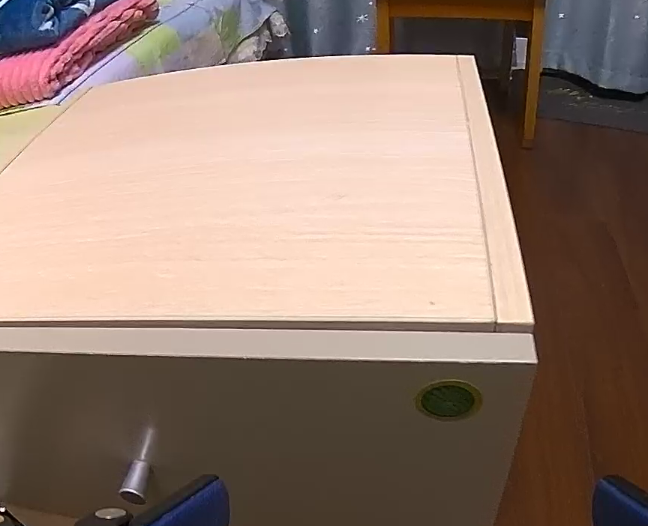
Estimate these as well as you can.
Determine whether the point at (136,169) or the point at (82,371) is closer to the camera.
the point at (82,371)
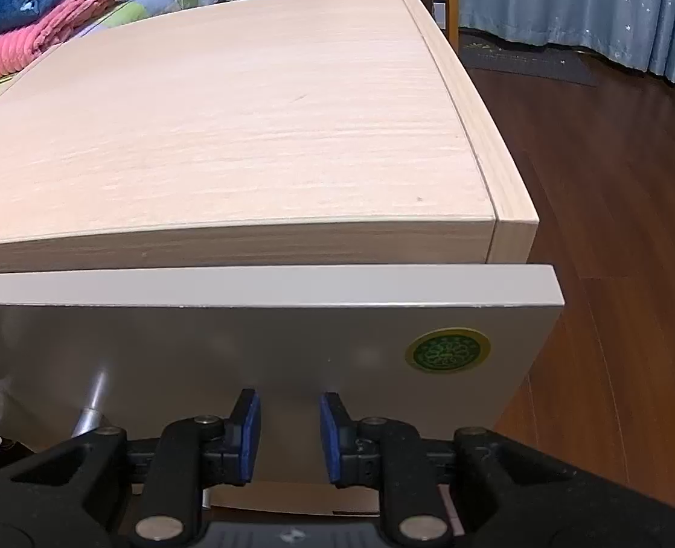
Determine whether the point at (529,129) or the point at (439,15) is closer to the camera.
the point at (529,129)
